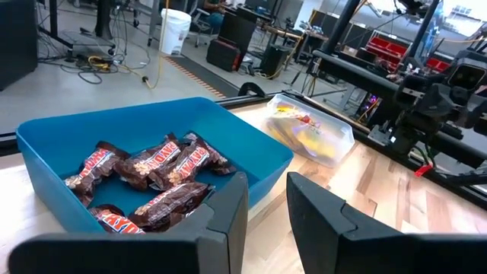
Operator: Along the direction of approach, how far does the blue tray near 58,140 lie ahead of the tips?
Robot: roughly 5.4 inches
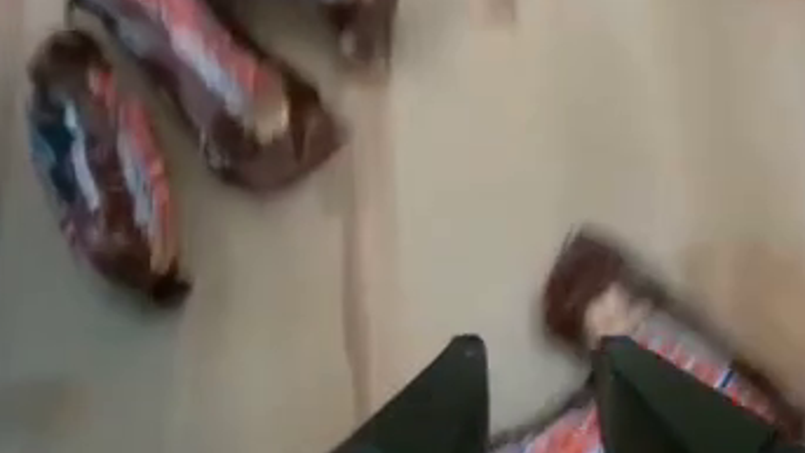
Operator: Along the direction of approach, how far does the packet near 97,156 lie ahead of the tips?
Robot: roughly 4.1 inches
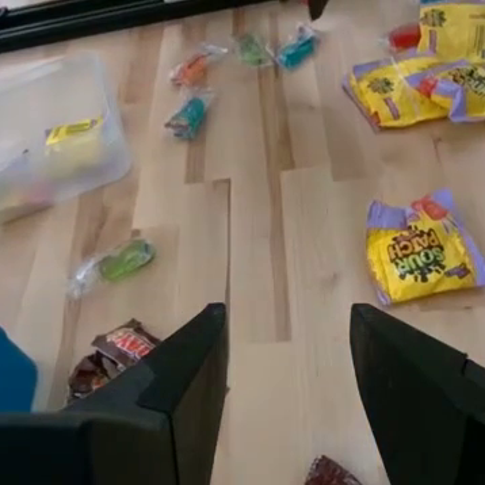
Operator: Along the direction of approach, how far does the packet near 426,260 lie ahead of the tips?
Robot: roughly 7.0 inches
